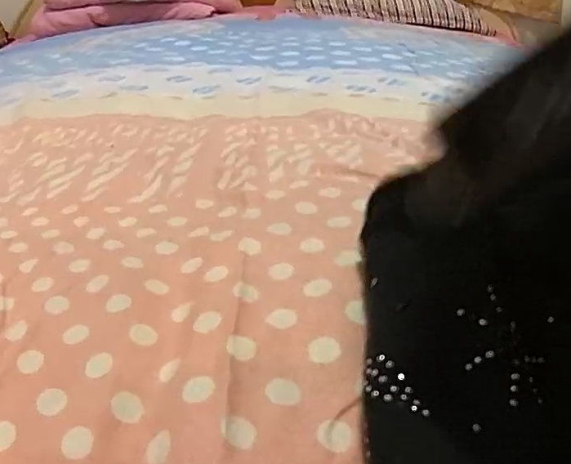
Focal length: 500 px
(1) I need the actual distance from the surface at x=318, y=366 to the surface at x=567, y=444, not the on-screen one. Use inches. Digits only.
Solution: 2.9
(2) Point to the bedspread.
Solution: x=77, y=347
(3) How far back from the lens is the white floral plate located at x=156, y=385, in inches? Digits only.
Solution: not visible
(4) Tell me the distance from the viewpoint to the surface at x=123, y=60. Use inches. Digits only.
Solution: 25.1
